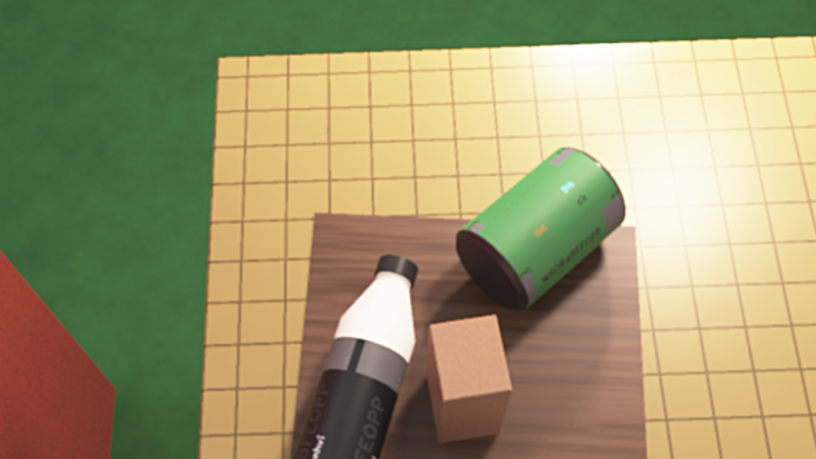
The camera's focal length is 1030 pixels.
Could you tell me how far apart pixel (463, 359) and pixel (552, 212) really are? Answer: Approximately 13.8 centimetres
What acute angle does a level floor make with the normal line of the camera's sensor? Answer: Approximately 63 degrees
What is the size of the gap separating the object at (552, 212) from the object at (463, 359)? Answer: Approximately 4.0 centimetres
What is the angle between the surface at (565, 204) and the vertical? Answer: Approximately 76 degrees
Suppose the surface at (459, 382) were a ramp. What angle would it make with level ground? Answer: Approximately 0 degrees
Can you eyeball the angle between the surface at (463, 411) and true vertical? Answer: Approximately 0 degrees
